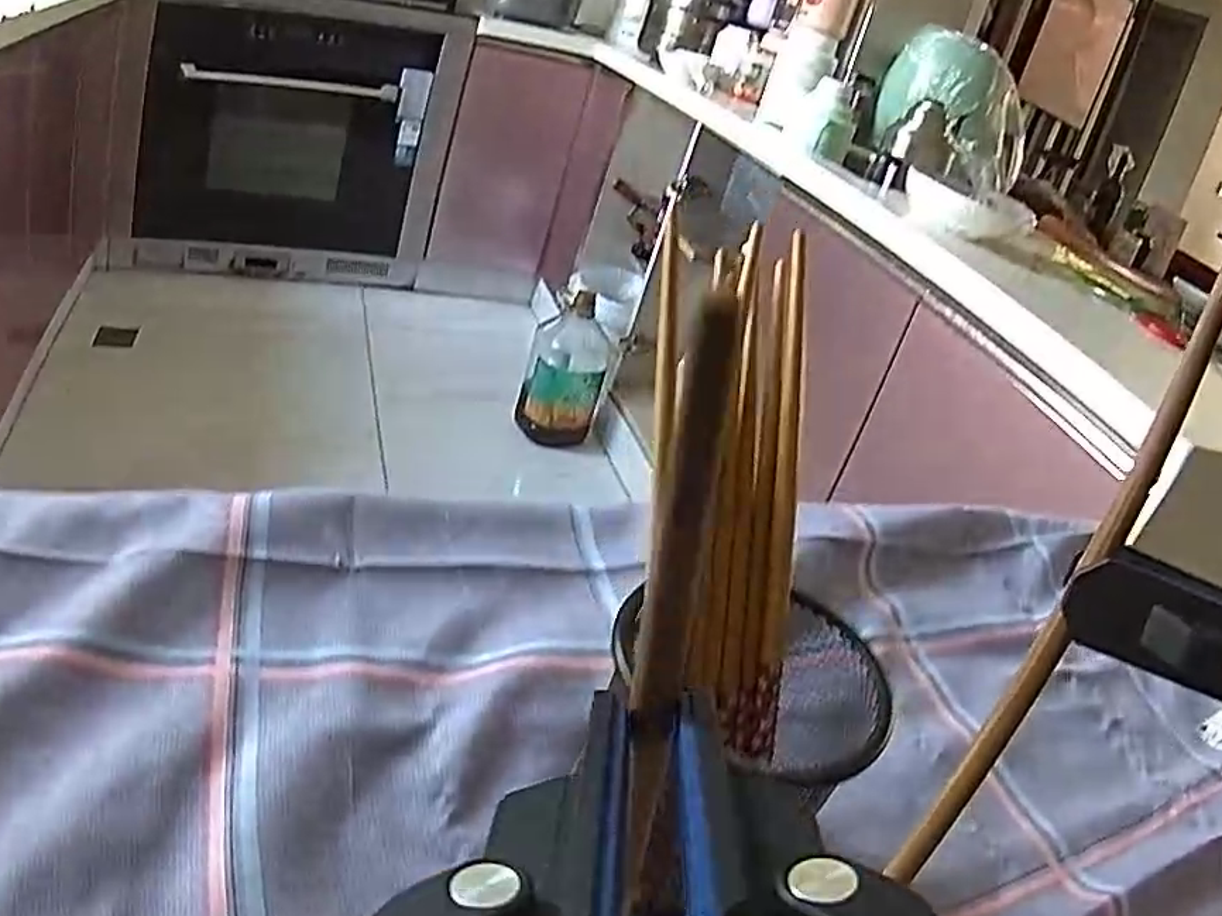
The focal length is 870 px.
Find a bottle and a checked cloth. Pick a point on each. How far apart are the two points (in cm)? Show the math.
Bottle: pixel (563, 393), depth ≈ 182.7 cm
Checked cloth: pixel (6, 710), depth ≈ 23.9 cm
Offset across the image ≈ 29.3 cm
Depth offset = 182.7 − 23.9 = 158.8 cm
Total distance = √(offset across the image² + depth offset²) = √(29.3² + 158.8²) = 161.5 cm
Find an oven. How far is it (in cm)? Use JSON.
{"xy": [295, 146], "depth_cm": 197.7}
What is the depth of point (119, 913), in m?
0.20
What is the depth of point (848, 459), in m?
1.15
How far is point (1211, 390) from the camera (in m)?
0.91
